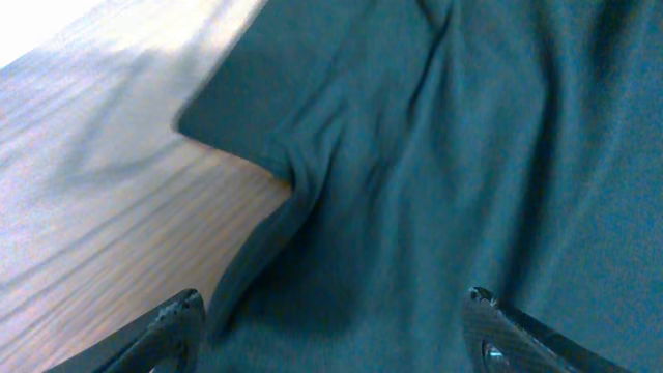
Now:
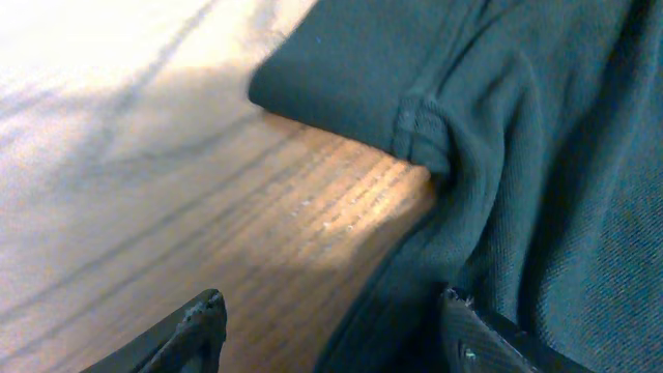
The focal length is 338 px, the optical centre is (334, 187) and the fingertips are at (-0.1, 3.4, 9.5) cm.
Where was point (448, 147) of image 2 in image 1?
[288, 165]
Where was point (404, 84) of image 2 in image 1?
[275, 121]
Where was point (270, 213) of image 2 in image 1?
[191, 205]
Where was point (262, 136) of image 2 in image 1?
[186, 154]
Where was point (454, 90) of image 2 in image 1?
[302, 126]
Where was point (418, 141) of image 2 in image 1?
[271, 162]
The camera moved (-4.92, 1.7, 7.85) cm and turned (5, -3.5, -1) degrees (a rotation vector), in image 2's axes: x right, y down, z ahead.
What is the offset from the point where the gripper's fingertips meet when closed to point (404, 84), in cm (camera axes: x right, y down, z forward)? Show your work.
In image 1: (275, 121)
Lens distortion: small
Without the rotation = (275, 121) rotated by (-5, 3.5, 1) degrees = (298, 151)
Disparity in x = 298 - 404 = -106 px
Pixels from centre = 298 - 334 = -36 px
Depth = (focal length * move right - pixels from centre * move ahead) / disparity = (338 * (-4.92) - (-36) * 7.85) / (-106) = (-1662.96 - (-282.6)) / (-106) = -1380.36 / (-106) = 13.0 cm
Right of the camera = (x - centre x) * depth / focal length = (404 - 334) * 13.0 / 338 = 2.7 cm
Down from the camera = (y - centre y) * depth / focal length = (84 - 187) * 13.0 / 338 = -4.0 cm
From the fingertips = (right, down, depth) - fingertips = (2.7, -4.0, 13.0) - (-0.1, 3.4, 9.5) = (2.8, -7.4, 3.5) cm
Between the fingers? no
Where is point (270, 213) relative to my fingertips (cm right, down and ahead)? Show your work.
In image 1: (191, 205)
Lens distortion: small
Without the rotation = (191, 205) rotated by (-5, 3.5, 1) degrees = (213, 232)
Disparity in x = 213 - 270 = -57 px
Pixels from centre = 213 - 334 = -121 px
Depth = (focal length * move right - pixels from centre * move ahead) / disparity = (338 * (-4.92) - (-121) * 7.85) / (-57) = (-1662.96 - (-949.85)) / (-57) = -713.11 / (-57) = 12.5 cm
Right of the camera = (x - centre x) * depth / focal length = (270 - 334) * 12.5 / 338 = -2.4 cm
Down from the camera = (y - centre y) * depth / focal length = (213 - 187) * 12.5 / 338 = 1.0 cm
From the fingertips = (right, down, depth) - fingertips = (-2.4, 1.0, 12.5) - (-0.1, 3.4, 9.5) = (-2.3, -2.4, 3.0) cm
Between the fingers? no
